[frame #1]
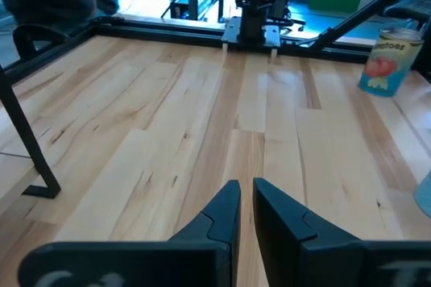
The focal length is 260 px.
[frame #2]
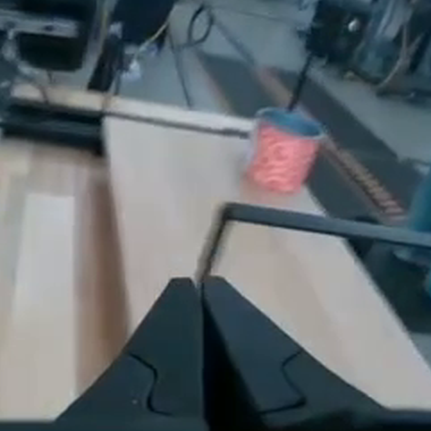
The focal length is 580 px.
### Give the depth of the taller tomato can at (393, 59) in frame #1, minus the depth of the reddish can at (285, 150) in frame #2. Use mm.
-103

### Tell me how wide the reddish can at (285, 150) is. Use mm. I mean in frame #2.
59

